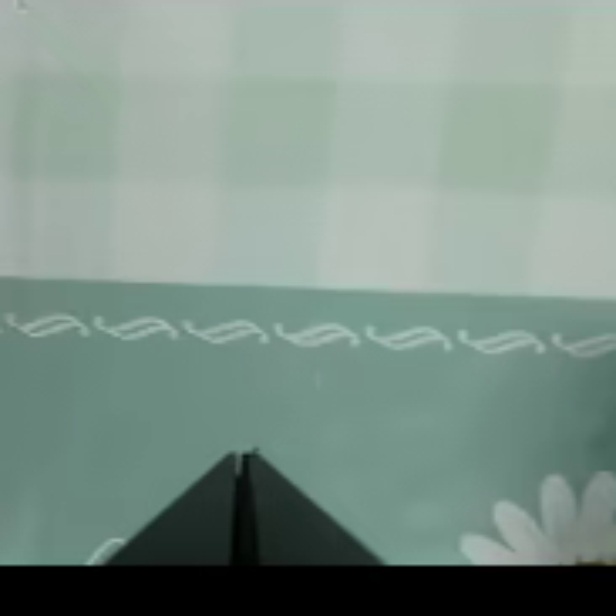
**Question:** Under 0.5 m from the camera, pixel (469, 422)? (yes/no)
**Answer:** Yes

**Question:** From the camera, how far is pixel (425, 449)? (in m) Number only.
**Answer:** 0.340

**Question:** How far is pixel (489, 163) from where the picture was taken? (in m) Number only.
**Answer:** 0.317

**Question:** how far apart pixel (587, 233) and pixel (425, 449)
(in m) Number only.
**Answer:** 0.111

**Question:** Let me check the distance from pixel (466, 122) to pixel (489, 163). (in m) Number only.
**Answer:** 0.019

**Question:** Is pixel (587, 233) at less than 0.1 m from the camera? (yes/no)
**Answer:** No

